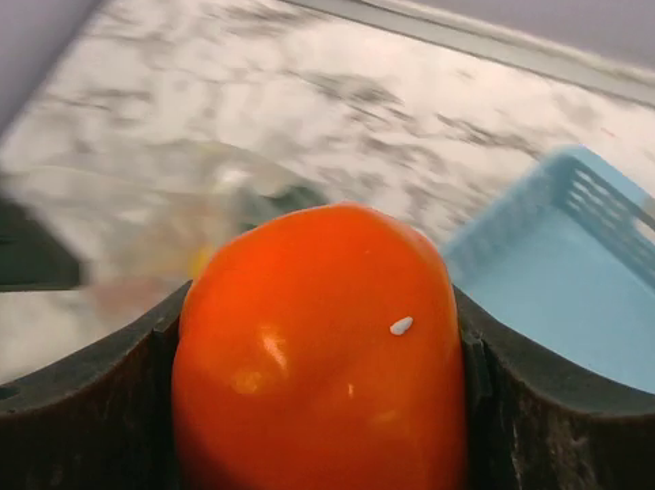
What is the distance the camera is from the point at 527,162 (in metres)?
0.449

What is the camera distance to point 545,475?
65 mm

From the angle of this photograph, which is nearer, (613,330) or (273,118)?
(613,330)

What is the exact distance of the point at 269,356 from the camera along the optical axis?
88mm

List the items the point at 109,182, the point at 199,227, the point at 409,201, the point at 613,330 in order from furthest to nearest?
the point at 109,182
the point at 199,227
the point at 409,201
the point at 613,330

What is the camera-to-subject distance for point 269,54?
0.573m

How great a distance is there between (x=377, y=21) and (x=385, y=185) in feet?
0.629

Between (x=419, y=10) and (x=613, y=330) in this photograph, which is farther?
(x=419, y=10)

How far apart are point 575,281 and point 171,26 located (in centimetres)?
52.8

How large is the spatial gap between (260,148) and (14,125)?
0.346 metres

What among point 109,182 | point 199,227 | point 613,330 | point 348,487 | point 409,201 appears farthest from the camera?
point 109,182

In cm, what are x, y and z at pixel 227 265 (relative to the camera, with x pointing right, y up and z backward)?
(-1.9, -0.4, -10.0)

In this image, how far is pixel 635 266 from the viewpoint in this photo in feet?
1.270

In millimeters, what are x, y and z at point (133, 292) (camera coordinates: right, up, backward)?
(-187, -46, -524)

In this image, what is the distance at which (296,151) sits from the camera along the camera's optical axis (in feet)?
1.709

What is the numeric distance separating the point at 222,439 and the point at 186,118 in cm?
53.3

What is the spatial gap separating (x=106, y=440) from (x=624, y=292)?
40.4 cm

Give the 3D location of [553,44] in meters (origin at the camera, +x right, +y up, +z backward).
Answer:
(0.211, 0.187, -0.483)

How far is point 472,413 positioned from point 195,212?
1.545 ft

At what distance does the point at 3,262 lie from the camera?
24.4 centimetres

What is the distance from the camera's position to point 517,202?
381mm

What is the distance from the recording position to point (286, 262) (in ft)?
0.313

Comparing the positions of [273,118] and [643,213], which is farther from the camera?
[273,118]
